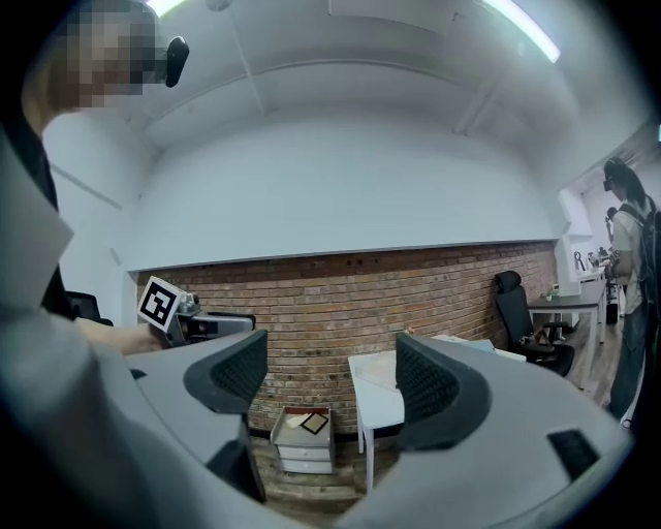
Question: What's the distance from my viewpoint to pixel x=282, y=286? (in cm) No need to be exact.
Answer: roughly 104 cm

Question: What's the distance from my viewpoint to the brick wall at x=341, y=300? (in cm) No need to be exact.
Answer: roughly 101 cm

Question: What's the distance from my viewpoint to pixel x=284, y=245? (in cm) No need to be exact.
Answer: roughly 95 cm

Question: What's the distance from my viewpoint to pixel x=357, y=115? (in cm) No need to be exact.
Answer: roughly 121 cm

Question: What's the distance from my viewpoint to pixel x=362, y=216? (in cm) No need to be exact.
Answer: roughly 98 cm

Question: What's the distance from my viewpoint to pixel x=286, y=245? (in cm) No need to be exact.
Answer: roughly 95 cm

